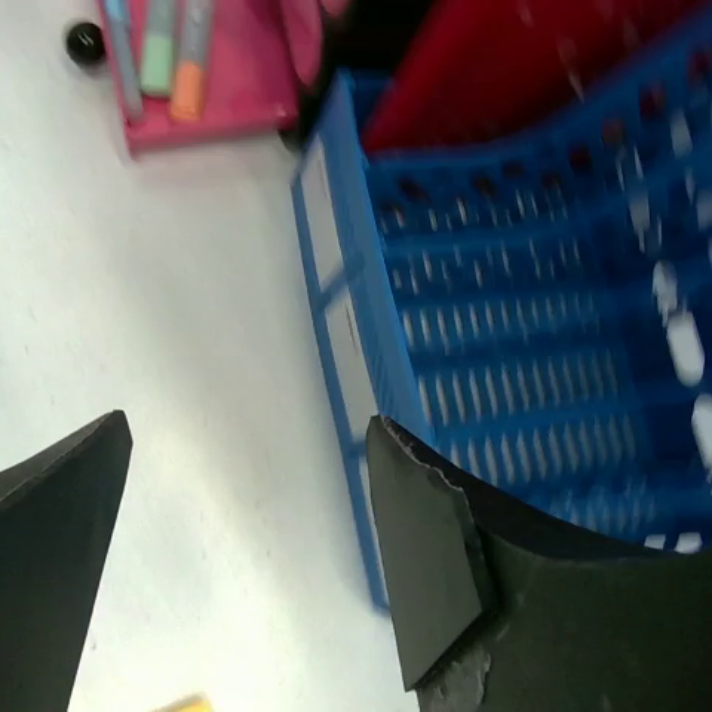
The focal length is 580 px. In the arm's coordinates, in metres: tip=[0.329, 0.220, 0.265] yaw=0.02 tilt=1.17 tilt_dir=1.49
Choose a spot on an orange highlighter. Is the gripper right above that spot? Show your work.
Orange highlighter: at (187, 100)
Going straight down, the gripper lands at: (177, 488)
Gap right in the image ≈ -0.009 m
Gap up in the image ≈ 0.270 m
Image right, in the arm's axes = (cos(yaw), sin(yaw)) = (cos(0.02), sin(0.02)) = (1.000, 0.020)
Image up, in the arm's axes = (-sin(yaw), cos(yaw)) = (-0.020, 1.000)
Move = gap right * image right + gap up * image up = -0.009 * (1.000, 0.020) + 0.270 * (-0.020, 1.000) = (-0.014, 0.270) m
Target = tip + move = (0.329, 0.220) + (-0.014, 0.270) = (0.315, 0.490) m
Distance to move = sqrt((-0.014)^2 + 0.270^2) = 0.270 m
Lined up (within 0.02 m)? 0.270 >= 0.02, so no
